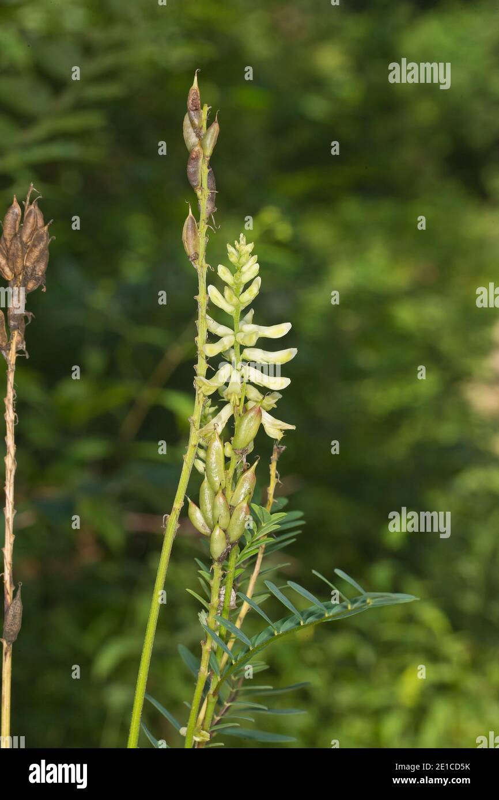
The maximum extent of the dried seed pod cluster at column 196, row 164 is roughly 105 millimeters.
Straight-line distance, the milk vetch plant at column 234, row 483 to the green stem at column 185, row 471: 52 millimeters.
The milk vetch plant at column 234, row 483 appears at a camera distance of 741 millimeters.
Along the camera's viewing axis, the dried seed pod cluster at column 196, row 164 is 720 millimeters out.
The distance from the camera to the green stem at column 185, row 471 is 697 millimeters.
